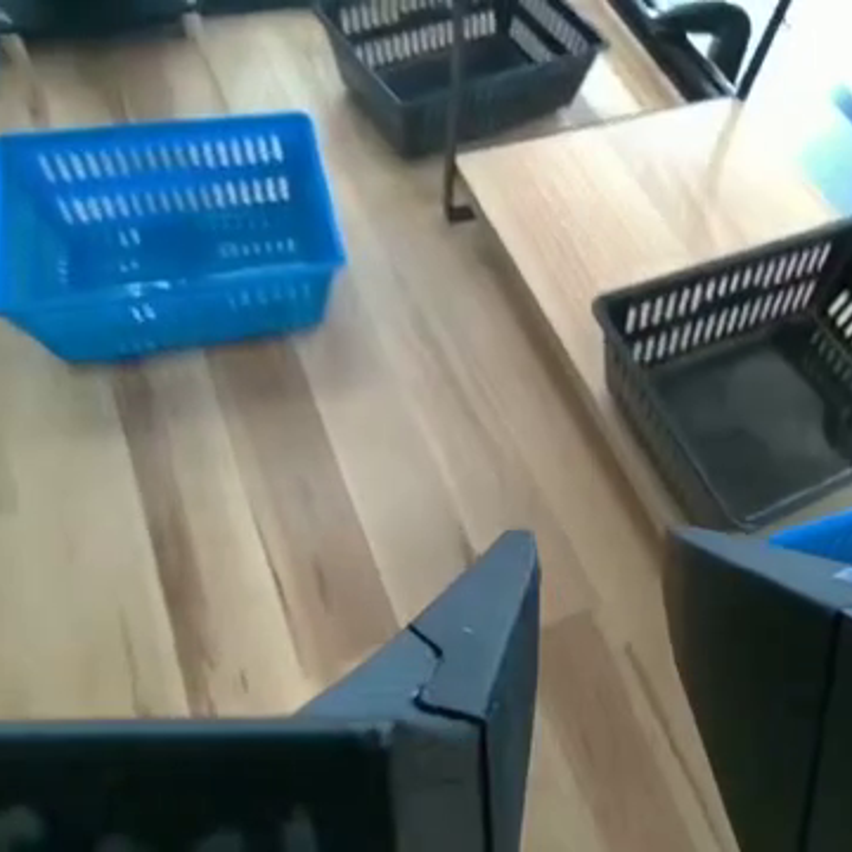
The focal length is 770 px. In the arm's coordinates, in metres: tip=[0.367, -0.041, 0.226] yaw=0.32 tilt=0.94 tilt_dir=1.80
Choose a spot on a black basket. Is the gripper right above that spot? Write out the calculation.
Black basket: pixel (798, 368)
Where the gripper would land: (492, 791)
Gap right in the picture ≈ 0.150 m
Gap up in the picture ≈ 0.198 m
Picture right, in the arm's axes = (cos(yaw), sin(yaw)) = (cos(0.32), sin(0.32)) = (0.949, 0.315)
Picture up, in the arm's axes = (-sin(yaw), cos(yaw)) = (-0.315, 0.949)
Move = gap right × picture right + gap up × picture up = 0.150 × (0.949, 0.315) + 0.198 × (-0.315, 0.949) = (0.080, 0.235) m
Target = tip + move = (0.367, -0.041) + (0.080, 0.235) = (0.447, 0.194) m
Distance to move = √(0.080² + 0.235²) = 0.248 m
Lined up (within 0.02 m)? 0.248 ≥ 0.02, so no
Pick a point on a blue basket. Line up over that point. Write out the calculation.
Blue basket: pixel (164, 247)
Where the gripper would land: (492, 791)
Gap right in the picture ≈ -0.190 m
Gap up in the picture ≈ 0.264 m
Picture right, in the arm's axes = (cos(yaw), sin(yaw)) = (cos(0.32), sin(0.32)) = (0.949, 0.315)
Picture up, in the arm's axes = (-sin(yaw), cos(yaw)) = (-0.315, 0.949)
Move = gap right × picture right + gap up × picture up = -0.190 × (0.949, 0.315) + 0.264 × (-0.315, 0.949) = (-0.263, 0.191) m
Target = tip + move = (0.367, -0.041) + (-0.263, 0.191) = (0.104, 0.150) m
Distance to move = √((-0.263)² + 0.191²) = 0.325 m
Lined up before the move (within 0.02 m)? 0.325 ≥ 0.02, so no
